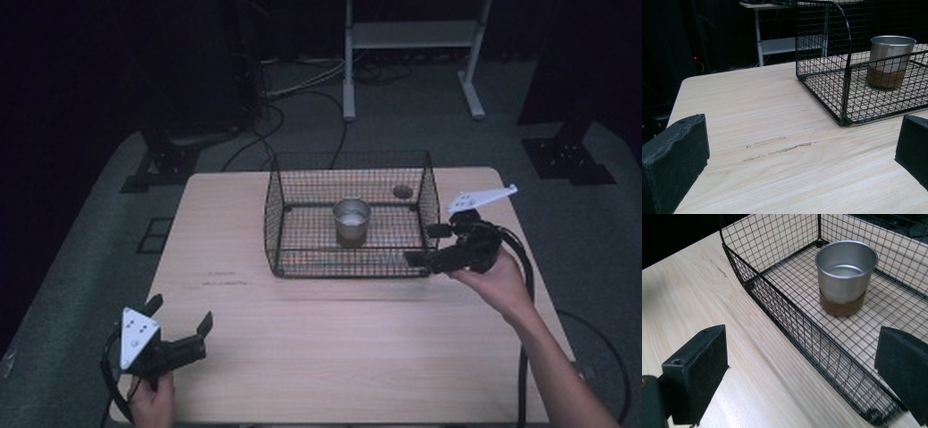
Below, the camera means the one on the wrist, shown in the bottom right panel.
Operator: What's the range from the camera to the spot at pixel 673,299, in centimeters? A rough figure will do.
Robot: 40 cm
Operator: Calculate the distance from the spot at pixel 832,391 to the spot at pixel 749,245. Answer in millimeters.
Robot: 369 mm
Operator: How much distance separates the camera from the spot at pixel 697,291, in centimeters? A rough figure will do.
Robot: 40 cm
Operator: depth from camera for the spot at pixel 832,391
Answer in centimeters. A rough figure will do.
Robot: 25 cm
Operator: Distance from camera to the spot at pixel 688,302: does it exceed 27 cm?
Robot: yep
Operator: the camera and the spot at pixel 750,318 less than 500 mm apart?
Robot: yep
